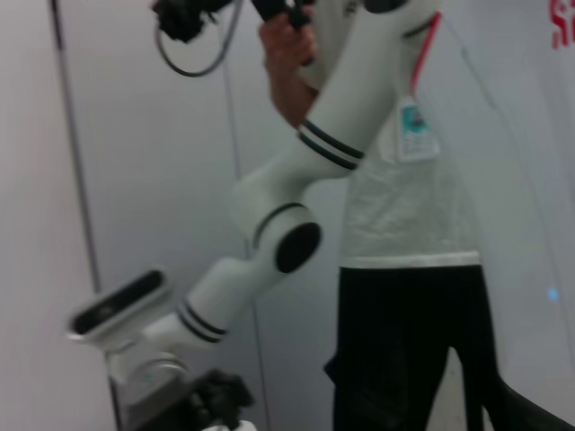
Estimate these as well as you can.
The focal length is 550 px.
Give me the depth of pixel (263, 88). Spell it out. five feet
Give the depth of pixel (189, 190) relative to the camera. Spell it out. four feet
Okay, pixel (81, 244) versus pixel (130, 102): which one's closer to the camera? pixel (81, 244)
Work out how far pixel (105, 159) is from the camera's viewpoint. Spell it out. four feet
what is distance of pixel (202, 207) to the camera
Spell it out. five feet
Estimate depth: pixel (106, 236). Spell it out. four feet
